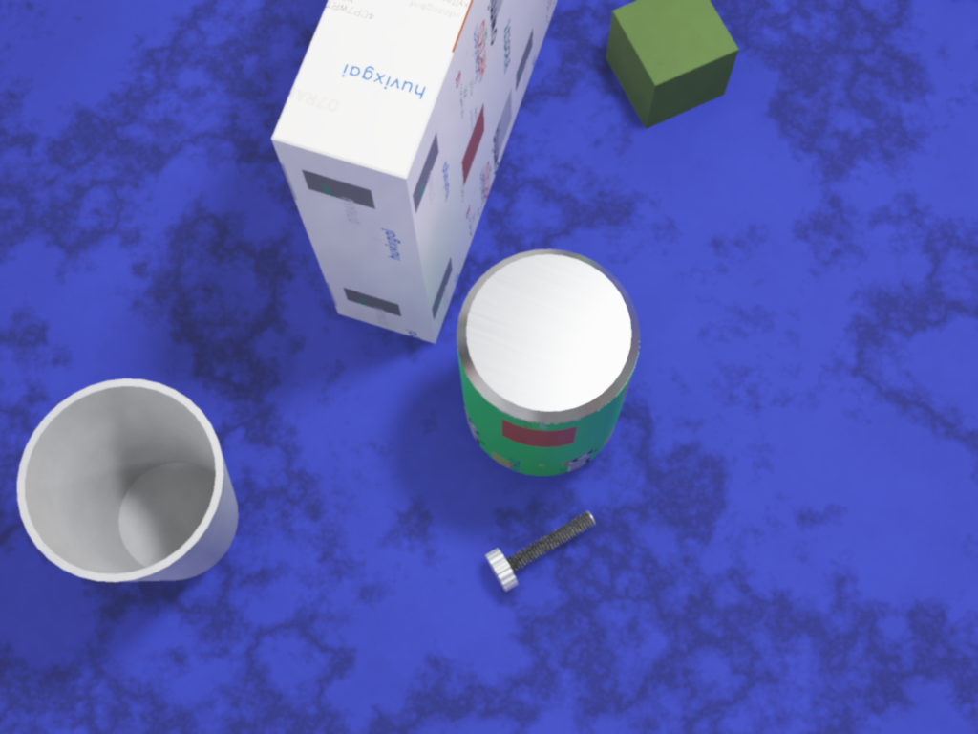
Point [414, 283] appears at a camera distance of 55.9cm.
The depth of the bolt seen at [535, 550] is 59.5cm.
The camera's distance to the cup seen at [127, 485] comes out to 61.1cm.
